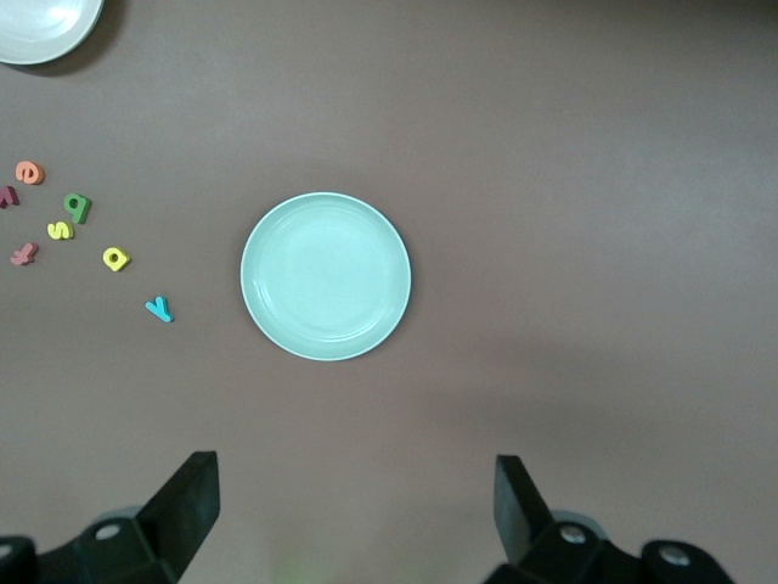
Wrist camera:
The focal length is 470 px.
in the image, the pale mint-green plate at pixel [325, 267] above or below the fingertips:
above
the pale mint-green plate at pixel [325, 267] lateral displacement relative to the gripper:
left: 7 cm
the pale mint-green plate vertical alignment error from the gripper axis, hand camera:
up: 4 cm
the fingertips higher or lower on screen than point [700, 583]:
higher
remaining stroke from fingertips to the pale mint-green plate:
41 cm
